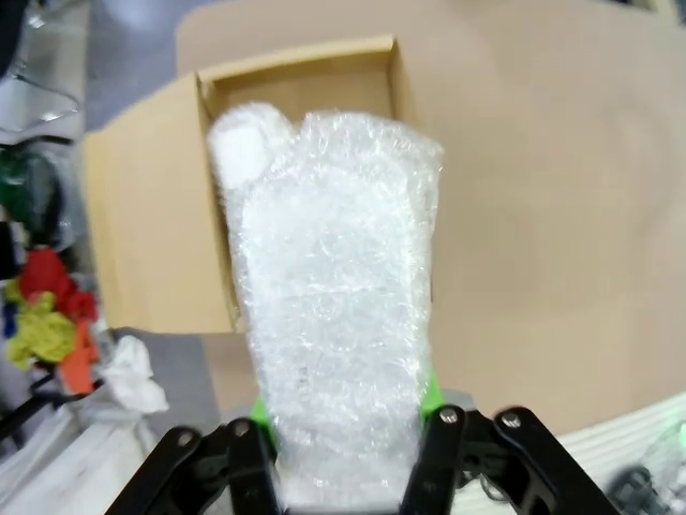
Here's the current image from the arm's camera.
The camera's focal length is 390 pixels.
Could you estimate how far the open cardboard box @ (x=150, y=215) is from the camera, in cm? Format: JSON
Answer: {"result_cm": 35}
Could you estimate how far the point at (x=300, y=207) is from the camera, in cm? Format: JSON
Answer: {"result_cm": 10}
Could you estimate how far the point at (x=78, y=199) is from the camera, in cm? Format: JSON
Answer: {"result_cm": 123}
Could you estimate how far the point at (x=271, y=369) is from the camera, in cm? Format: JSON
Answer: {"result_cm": 11}
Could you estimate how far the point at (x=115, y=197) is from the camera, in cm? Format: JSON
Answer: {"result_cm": 37}
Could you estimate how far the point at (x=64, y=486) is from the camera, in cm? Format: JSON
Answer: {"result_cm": 94}
